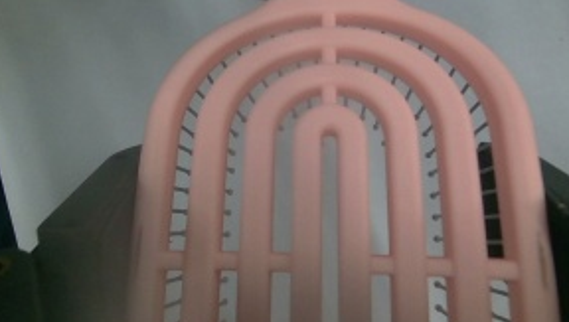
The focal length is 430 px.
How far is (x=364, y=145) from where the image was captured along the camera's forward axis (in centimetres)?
7.3

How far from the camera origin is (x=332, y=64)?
0.250 ft

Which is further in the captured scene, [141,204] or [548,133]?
[548,133]

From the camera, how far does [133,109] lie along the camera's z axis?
20.6 cm

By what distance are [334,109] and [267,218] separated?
0.072 feet

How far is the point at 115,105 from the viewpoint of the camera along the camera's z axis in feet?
0.68

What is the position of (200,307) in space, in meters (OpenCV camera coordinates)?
(-0.013, 0.023, 0.067)

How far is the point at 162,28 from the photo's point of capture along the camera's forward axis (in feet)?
0.68

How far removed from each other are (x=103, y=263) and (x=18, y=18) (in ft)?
0.67

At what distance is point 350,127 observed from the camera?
0.07 m

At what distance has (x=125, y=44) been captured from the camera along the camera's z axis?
207 millimetres

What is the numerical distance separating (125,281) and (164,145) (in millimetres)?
24

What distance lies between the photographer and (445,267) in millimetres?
66

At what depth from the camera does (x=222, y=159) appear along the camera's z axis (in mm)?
76

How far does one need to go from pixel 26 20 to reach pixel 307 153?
20.5 cm

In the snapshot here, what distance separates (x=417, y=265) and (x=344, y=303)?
0.040 ft

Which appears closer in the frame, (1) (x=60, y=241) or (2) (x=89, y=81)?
(1) (x=60, y=241)

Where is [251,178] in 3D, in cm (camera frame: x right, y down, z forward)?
(-0.5, 0.3, 7.2)

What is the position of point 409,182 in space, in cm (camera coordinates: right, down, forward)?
(2.0, 0.3, 6.9)

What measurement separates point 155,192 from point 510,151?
0.06 meters

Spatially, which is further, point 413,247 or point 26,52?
point 26,52
